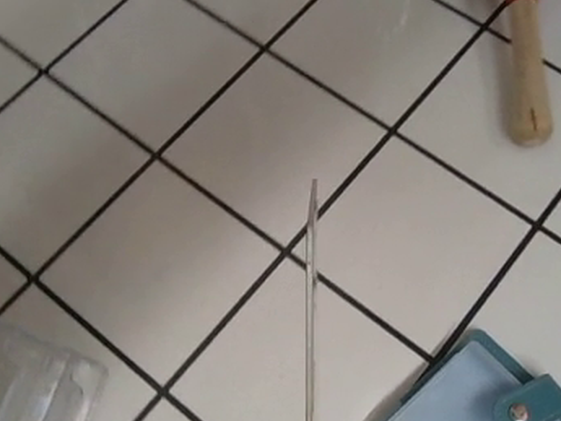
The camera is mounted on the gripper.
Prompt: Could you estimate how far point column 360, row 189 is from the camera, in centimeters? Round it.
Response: Roughly 37 centimeters.

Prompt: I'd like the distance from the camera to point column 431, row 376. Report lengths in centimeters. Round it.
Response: Roughly 31 centimeters.

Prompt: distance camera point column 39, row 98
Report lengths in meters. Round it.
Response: Roughly 0.41 meters.

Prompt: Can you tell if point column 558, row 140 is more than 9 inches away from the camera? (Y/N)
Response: Y.

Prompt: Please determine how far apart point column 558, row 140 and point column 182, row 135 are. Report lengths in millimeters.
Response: Roughly 223 millimeters.

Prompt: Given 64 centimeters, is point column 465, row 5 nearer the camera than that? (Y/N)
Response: Y.

